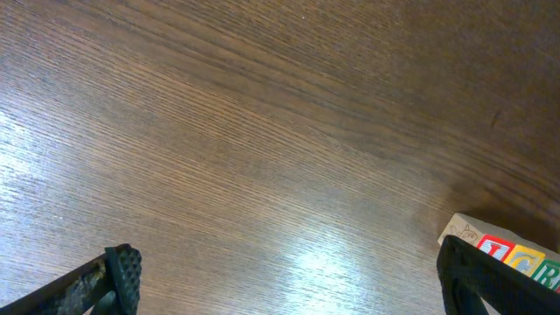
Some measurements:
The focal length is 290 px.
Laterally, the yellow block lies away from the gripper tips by 18.3 centimetres right.
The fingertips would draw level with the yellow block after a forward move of 8.5 centimetres.
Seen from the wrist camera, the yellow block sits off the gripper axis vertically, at 8.9 centimetres down.
